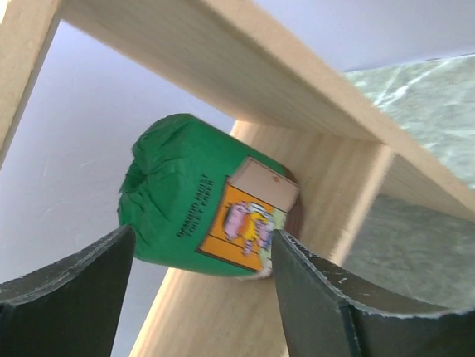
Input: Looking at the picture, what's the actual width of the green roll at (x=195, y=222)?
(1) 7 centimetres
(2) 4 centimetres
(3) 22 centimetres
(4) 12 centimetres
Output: (4) 12 centimetres
